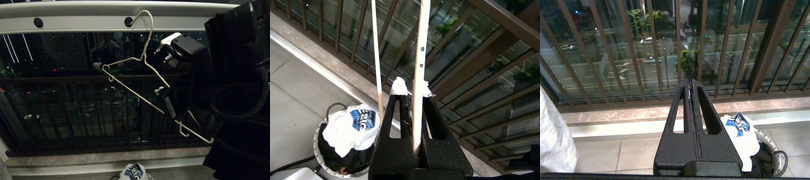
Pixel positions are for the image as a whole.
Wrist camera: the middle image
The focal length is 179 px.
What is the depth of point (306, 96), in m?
1.35
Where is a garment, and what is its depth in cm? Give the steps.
Pixel: (352, 127)
Edge pixels: (344, 110), (359, 150)
Span in pixels = √((359 − 344)² + (150 − 110)²) = 43 px
Actual span ≈ 22.9 cm
Distance from the camera = focal length × actual span ÷ span in pixels = 179 × 22.9 ÷ 43 = 95.3 cm
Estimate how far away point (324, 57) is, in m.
1.22
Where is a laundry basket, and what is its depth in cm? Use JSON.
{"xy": [319, 153], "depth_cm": 95.5}
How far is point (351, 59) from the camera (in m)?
1.20
